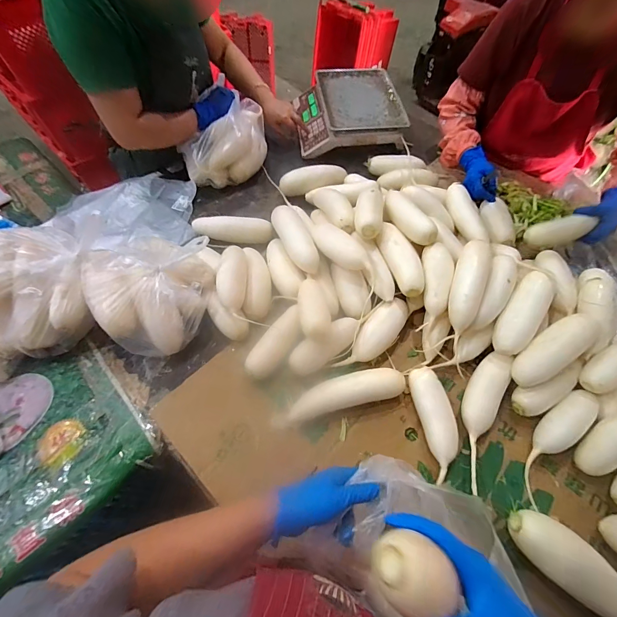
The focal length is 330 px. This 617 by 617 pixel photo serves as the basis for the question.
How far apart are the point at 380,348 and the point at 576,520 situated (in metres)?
0.412

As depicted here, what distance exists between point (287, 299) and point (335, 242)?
6.25 inches

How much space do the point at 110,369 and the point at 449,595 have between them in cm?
64.2

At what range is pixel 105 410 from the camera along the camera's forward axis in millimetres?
613

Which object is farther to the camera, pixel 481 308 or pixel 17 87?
pixel 17 87

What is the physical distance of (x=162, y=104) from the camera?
0.830 m

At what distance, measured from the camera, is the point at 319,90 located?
3.352ft

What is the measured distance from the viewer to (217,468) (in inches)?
22.26

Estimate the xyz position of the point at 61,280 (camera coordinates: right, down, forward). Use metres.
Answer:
(-0.451, -0.051, 0.605)

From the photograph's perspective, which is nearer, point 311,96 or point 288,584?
point 288,584

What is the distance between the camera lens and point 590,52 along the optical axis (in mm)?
706

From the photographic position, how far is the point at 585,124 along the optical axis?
830 mm

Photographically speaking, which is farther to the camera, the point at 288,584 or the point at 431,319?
the point at 431,319

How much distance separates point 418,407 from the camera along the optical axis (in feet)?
1.988

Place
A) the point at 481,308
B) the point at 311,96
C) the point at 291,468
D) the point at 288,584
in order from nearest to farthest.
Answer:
the point at 288,584 → the point at 291,468 → the point at 481,308 → the point at 311,96

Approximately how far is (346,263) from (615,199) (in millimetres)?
629

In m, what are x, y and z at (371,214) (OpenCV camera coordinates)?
(0.134, -0.200, 0.704)

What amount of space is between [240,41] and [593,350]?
270.8cm

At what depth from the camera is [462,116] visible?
0.933 m

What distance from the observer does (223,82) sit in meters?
0.939

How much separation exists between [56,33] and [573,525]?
131.6cm

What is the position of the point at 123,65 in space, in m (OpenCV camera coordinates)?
(-0.405, -0.532, 0.727)

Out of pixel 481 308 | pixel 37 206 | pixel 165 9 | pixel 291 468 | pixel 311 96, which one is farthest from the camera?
pixel 311 96
